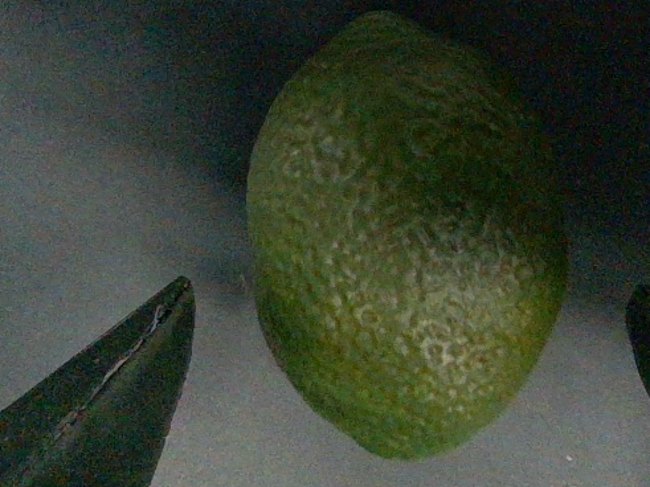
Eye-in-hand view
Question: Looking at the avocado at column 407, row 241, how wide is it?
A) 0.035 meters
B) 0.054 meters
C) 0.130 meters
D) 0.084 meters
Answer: B

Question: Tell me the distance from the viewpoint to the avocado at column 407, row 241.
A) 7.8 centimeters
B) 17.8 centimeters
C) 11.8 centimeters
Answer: A

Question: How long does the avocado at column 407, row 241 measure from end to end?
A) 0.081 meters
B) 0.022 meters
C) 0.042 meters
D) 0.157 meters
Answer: A

